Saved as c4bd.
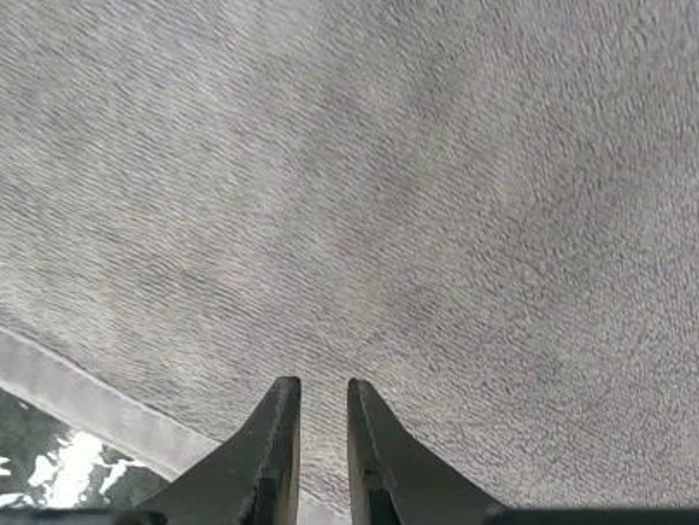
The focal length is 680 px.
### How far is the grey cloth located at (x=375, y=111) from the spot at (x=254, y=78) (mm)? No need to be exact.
32

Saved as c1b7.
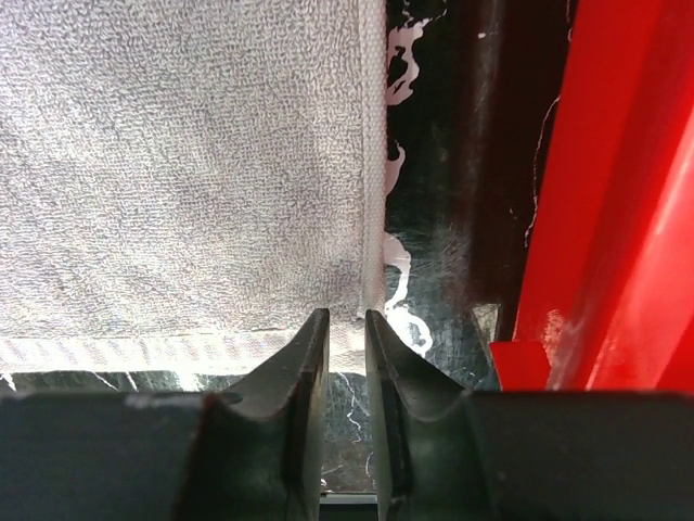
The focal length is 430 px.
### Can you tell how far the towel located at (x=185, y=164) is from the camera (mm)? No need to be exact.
128

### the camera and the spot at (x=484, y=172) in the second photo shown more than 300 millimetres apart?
no

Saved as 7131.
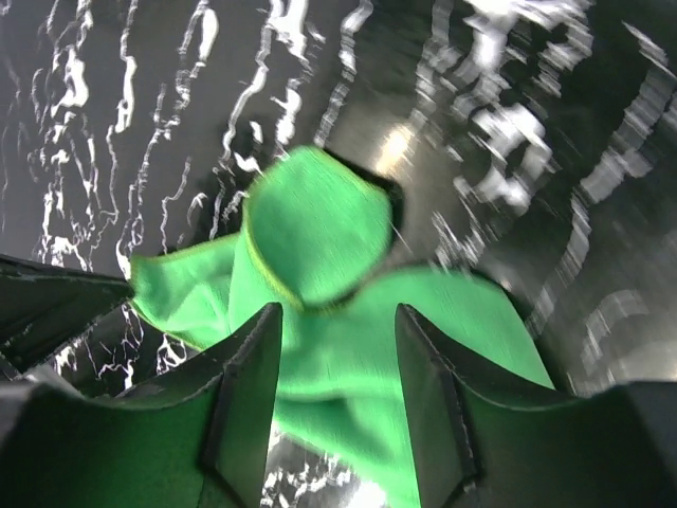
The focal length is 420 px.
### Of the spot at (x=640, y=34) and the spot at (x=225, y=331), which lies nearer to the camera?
spot at (x=640, y=34)

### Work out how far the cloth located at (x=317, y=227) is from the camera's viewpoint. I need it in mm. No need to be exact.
229

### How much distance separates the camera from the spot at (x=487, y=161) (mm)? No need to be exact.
193

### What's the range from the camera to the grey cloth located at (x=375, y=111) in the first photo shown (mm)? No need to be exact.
172

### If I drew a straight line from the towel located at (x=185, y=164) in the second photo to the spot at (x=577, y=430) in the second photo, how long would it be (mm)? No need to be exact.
124

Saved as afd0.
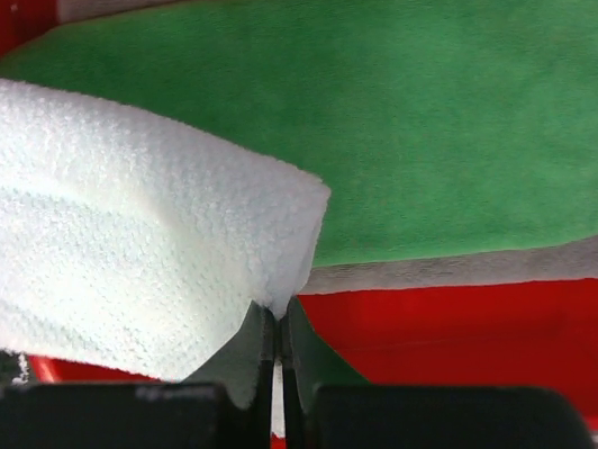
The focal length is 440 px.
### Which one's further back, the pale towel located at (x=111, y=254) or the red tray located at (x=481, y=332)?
red tray

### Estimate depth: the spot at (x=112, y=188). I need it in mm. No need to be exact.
150

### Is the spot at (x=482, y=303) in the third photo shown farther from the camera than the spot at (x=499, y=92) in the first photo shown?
yes

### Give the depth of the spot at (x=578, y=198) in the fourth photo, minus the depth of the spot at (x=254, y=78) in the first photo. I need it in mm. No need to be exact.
64

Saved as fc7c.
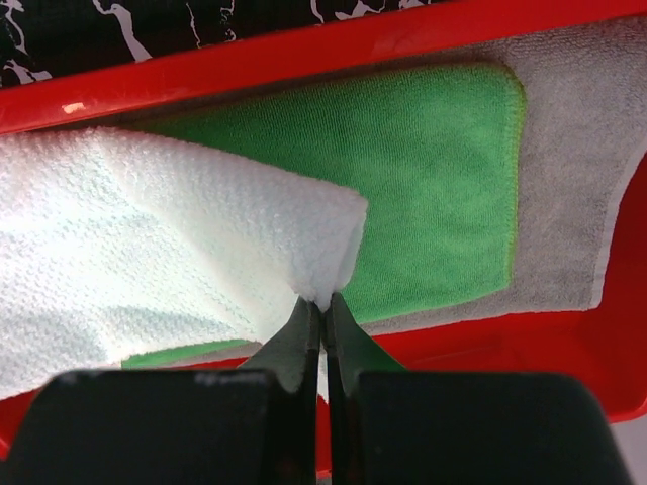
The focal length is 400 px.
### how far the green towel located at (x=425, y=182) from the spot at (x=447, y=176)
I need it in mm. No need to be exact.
11

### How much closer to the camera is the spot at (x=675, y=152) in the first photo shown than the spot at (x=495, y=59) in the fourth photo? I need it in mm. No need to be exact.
45

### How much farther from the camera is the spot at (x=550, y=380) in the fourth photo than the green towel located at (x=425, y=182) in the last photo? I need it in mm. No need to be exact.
108

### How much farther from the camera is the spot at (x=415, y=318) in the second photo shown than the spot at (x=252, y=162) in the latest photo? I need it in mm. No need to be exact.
26

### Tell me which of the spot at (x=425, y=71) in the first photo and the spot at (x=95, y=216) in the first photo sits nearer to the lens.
spot at (x=425, y=71) in the first photo

